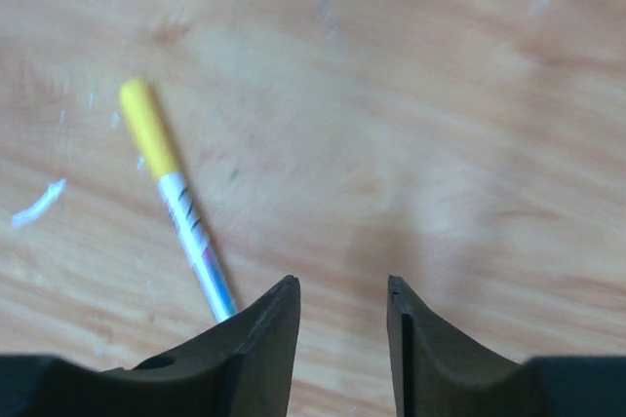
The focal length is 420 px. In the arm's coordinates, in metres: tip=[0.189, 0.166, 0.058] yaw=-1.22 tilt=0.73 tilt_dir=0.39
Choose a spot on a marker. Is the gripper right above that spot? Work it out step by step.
Marker: at (143, 122)
Where the gripper would land: (350, 259)
Offset right in the image: about -0.092 m
Offset up in the image: about 0.062 m
Image right, in the arm's axes = (cos(yaw), sin(yaw)) = (cos(-1.22), sin(-1.22)) = (0.344, -0.939)
Image up, in the arm's axes = (-sin(yaw), cos(yaw)) = (0.939, 0.344)
Move = offset right * image right + offset up * image up = -0.092 * (0.344, -0.939) + 0.062 * (0.939, 0.344) = (0.027, 0.108) m
Target = tip + move = (0.189, 0.166) + (0.027, 0.108) = (0.216, 0.274) m
Distance to move = sqrt(0.027^2 + 0.108^2) = 0.111 m
Lined up (within 0.02 m)? 0.111 >= 0.02, so no
